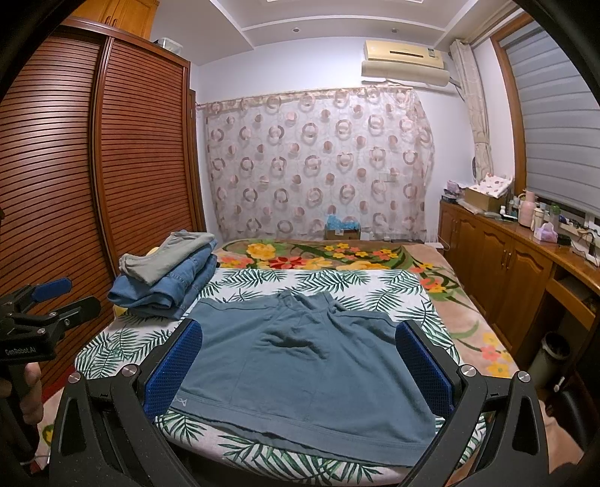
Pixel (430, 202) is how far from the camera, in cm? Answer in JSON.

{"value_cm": 189.6}

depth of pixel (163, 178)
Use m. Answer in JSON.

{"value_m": 1.140}

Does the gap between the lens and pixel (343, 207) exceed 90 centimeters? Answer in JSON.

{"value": true}

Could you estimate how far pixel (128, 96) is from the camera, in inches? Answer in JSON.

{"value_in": 28.4}

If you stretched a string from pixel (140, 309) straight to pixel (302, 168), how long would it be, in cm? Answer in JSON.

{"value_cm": 199.5}

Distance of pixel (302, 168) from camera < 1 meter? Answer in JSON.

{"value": false}

